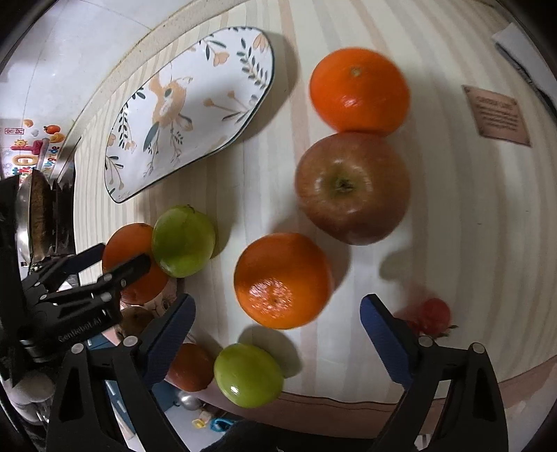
> Find the depth of pixel (429, 149). [inches]
4.7
> Find the depth of pixel (212, 101). [inches]
6.9
> Find the depth of pixel (426, 345). [inches]
2.4
> Find the depth of pixel (368, 287). [inches]
5.7
> Find the depth of pixel (230, 305). [inches]
7.6
